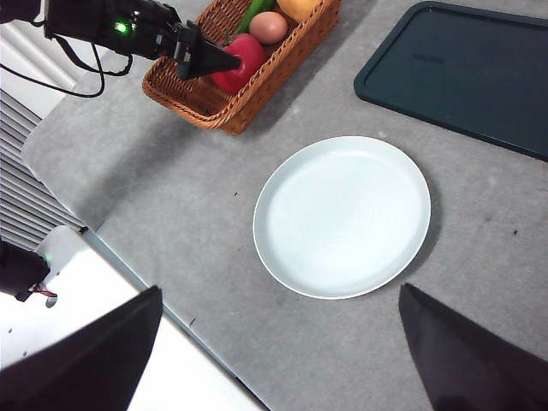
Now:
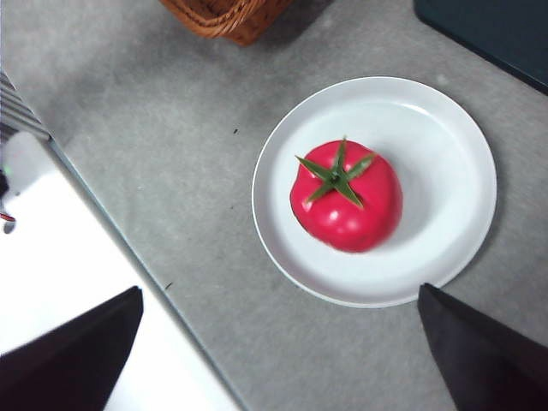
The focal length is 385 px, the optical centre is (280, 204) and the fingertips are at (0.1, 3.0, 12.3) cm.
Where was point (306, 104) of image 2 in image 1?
[287, 164]
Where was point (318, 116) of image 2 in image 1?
[297, 171]
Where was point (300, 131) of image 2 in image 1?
[285, 184]
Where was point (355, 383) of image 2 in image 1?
[355, 364]
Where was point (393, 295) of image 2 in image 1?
[371, 286]
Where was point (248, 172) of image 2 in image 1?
[249, 221]
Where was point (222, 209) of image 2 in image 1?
[231, 252]
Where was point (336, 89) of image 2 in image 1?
[307, 150]
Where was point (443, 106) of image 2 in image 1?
[385, 150]
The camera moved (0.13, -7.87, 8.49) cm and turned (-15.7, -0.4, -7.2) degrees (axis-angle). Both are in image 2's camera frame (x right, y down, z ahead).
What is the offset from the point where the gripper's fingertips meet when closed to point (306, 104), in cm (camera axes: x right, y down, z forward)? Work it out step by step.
In image 1: (287, 164)
Lens distortion: small
With the camera's turn undone = (287, 164) rotated by (15.7, 0.4, 7.2) degrees = (303, 53)
Shift in y = 53 − 104 = -51 px
Pixels from centre = 53 − 204 = -151 px
Depth = (focal length × move down − pixels from centre × move ahead) / shift = (385 × (-7.87) − (-151) × 8.49) / (-51) = (-3029.95 − (-1281.99)) / (-51) = -1747.96 / (-51) = 34.3 cm
Right of the camera = (x − centre x) × depth / focal length = (306 − 280) × 34.3 / 385 = 2.3 cm
Down from the camera = (y − centre y) × depth / focal length = (104 − 204) × 34.3 / 385 = -8.9 cm
From the fingertips = (right, down, depth) − fingertips = (2.3, -8.9, 34.3) − (0.1, 3.0, 12.3) = (2.2, -11.9, 22.0) cm
If I closed now, would that point be between the fingertips? no
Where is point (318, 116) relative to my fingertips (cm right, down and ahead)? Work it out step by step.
In image 1: (297, 171)
Lens distortion: small
With the camera's turn undone = (297, 171) rotated by (15.7, 0.4, 7.2) degrees = (312, 62)
Shift in y = 62 − 116 = -54 px
Pixels from centre = 62 − 204 = -142 px
Depth = (focal length × move down − pixels from centre × move ahead) / shift = (385 × (-7.87) − (-142) × 8.49) / (-54) = (-3029.95 − (-1205.58)) / (-54) = -1824.37 / (-54) = 33.8 cm
Right of the camera = (x − centre x) × depth / focal length = (318 − 280) × 33.8 / 385 = 3.3 cm
Down from the camera = (y − centre y) × depth / focal length = (116 − 204) × 33.8 / 385 = -7.7 cm
From the fingertips = (right, down, depth) − fingertips = (3.3, -7.7, 33.8) − (0.1, 3.0, 12.3) = (3.2, -10.7, 21.5) cm
If I closed now, would that point be between the fingertips? no
